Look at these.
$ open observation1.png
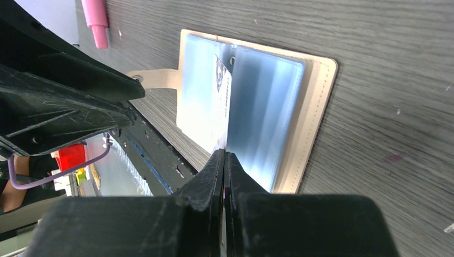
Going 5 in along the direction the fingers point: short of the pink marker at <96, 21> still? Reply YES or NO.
YES
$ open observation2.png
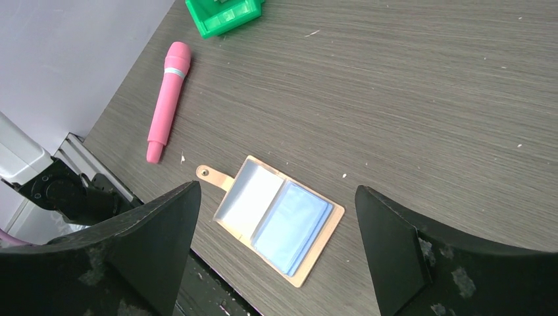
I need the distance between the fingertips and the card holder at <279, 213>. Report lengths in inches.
8.2 in
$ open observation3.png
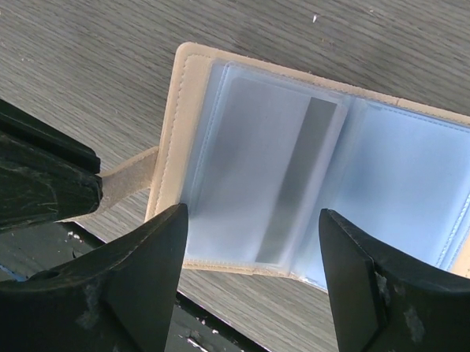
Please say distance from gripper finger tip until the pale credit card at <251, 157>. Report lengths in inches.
1.0 in
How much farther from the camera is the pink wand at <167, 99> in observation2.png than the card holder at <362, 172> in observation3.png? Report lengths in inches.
13.9 in
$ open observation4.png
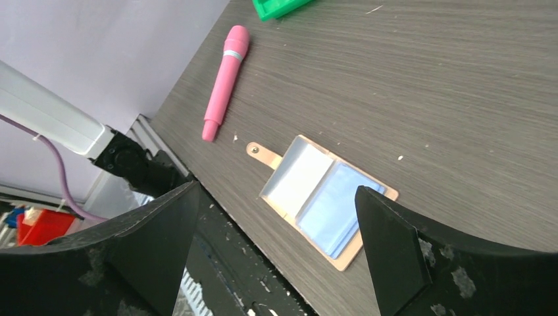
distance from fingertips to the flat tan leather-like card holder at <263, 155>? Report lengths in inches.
10.3 in
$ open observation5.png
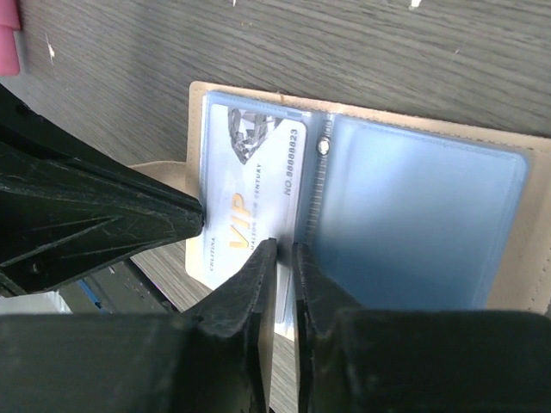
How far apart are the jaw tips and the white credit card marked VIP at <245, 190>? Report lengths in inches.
1.2 in
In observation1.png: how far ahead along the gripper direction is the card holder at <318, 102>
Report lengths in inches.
0.5 in
